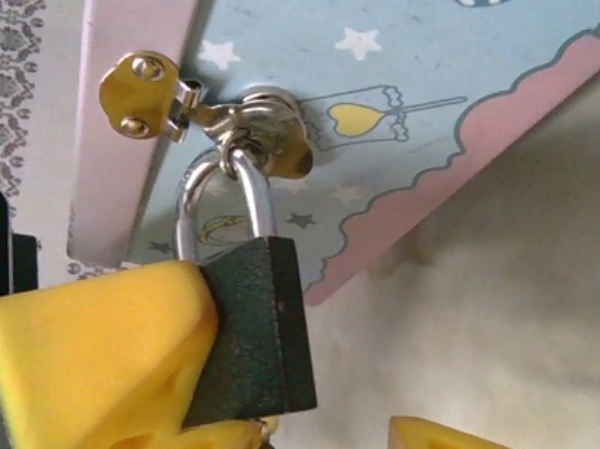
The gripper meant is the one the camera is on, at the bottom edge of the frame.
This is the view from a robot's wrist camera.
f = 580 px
I need to move sideways to line up with the padlock @ (255, 374), and the move is one centimetre left.
In the camera picture, the jaws need to travel toward the padlock @ (255, 374) by going up.
